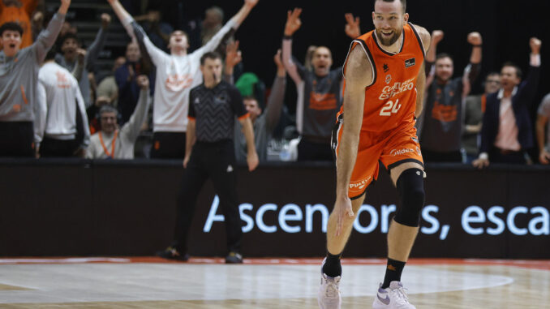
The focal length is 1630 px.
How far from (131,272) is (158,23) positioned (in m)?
9.66

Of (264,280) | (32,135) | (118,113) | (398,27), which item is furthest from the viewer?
(118,113)

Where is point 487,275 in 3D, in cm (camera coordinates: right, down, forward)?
(201, 114, 1541)

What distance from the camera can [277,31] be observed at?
92.9 feet

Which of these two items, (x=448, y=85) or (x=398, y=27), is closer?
(x=398, y=27)

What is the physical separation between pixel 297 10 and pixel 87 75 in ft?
14.1

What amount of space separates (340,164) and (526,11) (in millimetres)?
17844

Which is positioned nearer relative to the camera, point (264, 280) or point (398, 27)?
point (398, 27)

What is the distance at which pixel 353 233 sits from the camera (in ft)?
60.8

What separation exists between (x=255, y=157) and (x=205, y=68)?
1181 millimetres

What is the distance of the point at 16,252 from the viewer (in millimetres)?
17359

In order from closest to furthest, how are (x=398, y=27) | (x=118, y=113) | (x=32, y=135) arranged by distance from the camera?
(x=398, y=27), (x=32, y=135), (x=118, y=113)

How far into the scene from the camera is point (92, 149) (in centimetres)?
1914

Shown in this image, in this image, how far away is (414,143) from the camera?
1033cm

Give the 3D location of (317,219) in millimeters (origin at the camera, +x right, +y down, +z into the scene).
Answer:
(481, 733, 18406)

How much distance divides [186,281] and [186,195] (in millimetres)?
3309

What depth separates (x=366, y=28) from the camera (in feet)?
90.6

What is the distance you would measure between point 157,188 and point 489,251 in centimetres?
396

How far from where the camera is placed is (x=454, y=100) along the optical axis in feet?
62.5

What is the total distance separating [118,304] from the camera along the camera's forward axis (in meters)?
10.6

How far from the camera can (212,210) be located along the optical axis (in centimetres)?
1812

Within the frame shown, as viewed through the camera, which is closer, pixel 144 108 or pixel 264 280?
pixel 264 280

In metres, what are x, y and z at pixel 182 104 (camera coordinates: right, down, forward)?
(-1.02, -0.56, 18.05)
